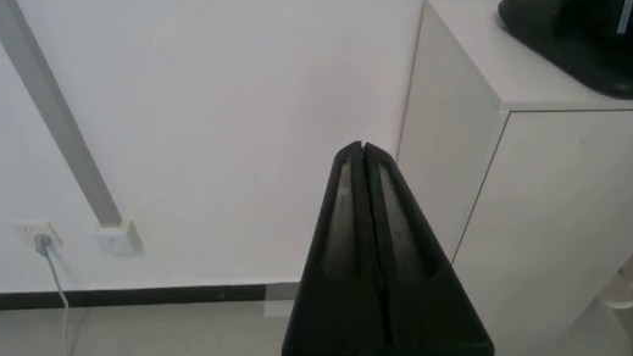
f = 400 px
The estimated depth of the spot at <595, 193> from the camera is 447 mm.
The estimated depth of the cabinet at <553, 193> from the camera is 440 mm.
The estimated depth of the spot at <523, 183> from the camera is 425 mm.
